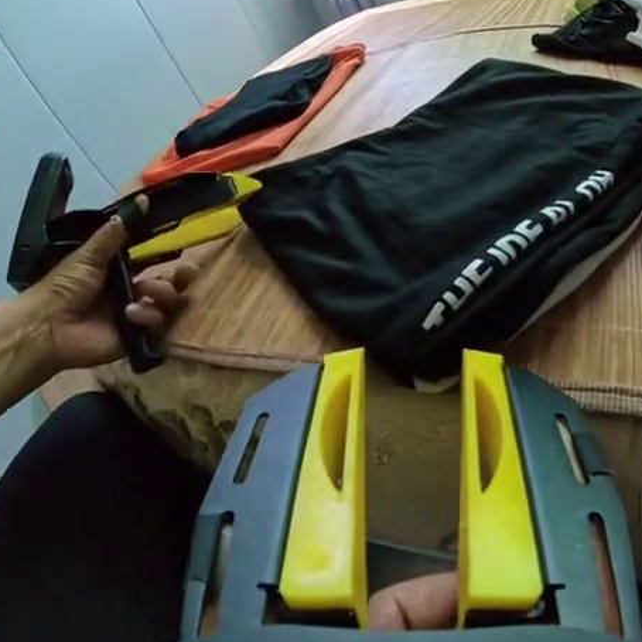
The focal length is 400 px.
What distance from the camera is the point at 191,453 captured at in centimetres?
38.1

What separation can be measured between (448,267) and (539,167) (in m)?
0.106

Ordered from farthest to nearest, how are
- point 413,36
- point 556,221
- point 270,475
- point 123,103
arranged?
1. point 123,103
2. point 413,36
3. point 556,221
4. point 270,475

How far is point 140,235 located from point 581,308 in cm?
32.9

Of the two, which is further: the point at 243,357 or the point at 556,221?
the point at 243,357

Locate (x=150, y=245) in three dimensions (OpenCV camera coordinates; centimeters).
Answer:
(-14.6, -6.5, 32.5)

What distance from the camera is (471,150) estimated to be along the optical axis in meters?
0.295

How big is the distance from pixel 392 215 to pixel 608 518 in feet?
0.831

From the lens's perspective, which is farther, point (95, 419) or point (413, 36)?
point (413, 36)

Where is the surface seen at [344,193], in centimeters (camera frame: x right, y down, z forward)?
(1.7, -11.1, 33.5)

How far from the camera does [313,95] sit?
653mm

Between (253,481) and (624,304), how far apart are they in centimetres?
21.2

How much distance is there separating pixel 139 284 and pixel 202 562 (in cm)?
30.7

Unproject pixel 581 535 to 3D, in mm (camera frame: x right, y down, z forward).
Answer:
(46, 39, 53)

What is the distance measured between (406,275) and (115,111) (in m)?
1.626

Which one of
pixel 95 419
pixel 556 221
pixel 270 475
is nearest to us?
pixel 270 475

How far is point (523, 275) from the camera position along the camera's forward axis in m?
0.185

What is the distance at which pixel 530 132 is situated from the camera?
27.2 centimetres

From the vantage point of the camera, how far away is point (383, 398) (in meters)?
0.220

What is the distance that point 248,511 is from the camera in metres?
0.073

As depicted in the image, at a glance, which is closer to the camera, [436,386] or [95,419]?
[436,386]

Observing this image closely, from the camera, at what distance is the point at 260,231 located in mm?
356

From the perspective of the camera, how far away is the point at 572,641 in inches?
1.35
